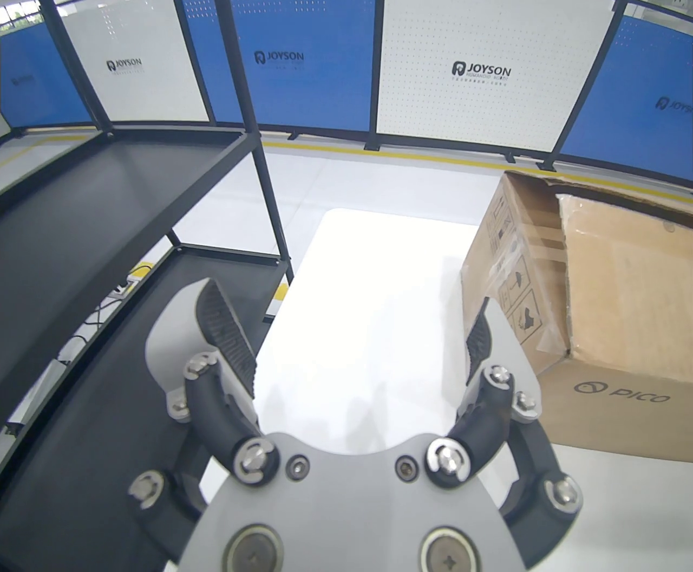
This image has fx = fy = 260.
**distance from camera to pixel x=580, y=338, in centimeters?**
Pixel x=580, y=338 sits about 14.7 centimeters away.

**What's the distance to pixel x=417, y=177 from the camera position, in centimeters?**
Pixel x=417, y=177 sits about 195.2 centimeters away.

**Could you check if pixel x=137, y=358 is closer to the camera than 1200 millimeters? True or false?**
True

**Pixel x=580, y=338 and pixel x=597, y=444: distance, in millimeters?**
Approximately 183 millimeters.

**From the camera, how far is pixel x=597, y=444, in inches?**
Close to 9.1 inches.

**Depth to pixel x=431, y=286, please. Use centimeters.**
Around 39.1 centimeters.

